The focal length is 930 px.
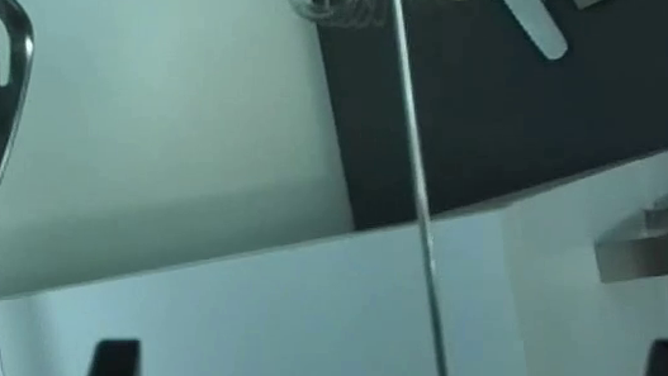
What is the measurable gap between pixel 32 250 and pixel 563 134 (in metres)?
0.488

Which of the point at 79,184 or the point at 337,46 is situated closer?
the point at 79,184

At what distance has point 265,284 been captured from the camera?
32.3 cm

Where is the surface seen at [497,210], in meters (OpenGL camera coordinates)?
(0.047, -0.007, -0.285)

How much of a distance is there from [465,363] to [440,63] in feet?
2.046

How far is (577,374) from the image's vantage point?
1.099ft

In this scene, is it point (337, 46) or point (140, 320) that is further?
point (337, 46)

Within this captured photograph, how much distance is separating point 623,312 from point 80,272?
1.092 ft

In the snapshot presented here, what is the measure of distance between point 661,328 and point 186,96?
0.389 m

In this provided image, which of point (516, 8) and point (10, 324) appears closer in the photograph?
point (10, 324)

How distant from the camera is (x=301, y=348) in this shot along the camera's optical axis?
319 millimetres

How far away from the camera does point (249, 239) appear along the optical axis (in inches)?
30.59

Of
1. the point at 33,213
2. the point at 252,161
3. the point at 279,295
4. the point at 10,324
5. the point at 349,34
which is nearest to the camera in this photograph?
the point at 279,295

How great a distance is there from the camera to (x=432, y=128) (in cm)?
89.5

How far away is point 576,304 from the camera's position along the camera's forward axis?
1.164 ft

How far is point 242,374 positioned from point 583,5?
0.601 meters

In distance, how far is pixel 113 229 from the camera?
62.9cm

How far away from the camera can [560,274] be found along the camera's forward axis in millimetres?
339

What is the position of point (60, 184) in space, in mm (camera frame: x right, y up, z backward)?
(-178, 3, -587)

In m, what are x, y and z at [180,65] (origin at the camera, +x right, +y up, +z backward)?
(-0.122, 0.097, -0.733)

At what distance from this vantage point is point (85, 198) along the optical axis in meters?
0.607

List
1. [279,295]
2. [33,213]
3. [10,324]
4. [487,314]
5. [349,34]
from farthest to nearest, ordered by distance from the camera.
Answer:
[349,34] → [33,213] → [10,324] → [279,295] → [487,314]

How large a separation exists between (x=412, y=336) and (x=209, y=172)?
18.28 inches
